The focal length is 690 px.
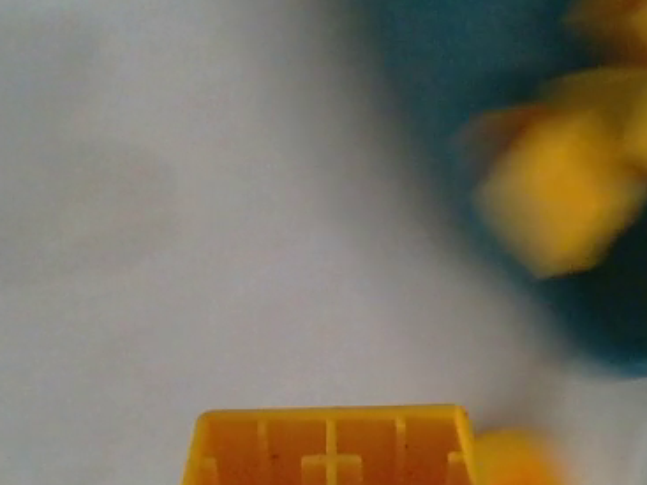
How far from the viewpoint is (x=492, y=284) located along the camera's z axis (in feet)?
0.775

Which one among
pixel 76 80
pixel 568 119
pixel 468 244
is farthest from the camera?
pixel 468 244

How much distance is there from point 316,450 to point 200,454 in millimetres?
14

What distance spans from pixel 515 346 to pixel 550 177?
0.076 m

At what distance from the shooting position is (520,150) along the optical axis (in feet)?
0.630

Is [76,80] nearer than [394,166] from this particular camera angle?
Yes

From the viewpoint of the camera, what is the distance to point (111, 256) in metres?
0.188

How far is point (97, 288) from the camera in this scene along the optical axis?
0.188 metres

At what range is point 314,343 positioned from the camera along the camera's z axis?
21.6cm

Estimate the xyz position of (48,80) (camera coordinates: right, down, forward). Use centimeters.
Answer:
(-6.7, -4.0, 17.3)

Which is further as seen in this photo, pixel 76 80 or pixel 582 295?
pixel 582 295

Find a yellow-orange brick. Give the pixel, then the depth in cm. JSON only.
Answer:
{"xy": [327, 477], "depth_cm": 7.4}

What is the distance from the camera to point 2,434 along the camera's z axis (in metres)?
0.187

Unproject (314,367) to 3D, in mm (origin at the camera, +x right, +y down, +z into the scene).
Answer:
(-3, 40, 218)

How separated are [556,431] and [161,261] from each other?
0.166m

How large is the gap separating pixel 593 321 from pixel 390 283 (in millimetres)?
63

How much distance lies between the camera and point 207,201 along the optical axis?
194 mm

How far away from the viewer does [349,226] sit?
0.212 meters
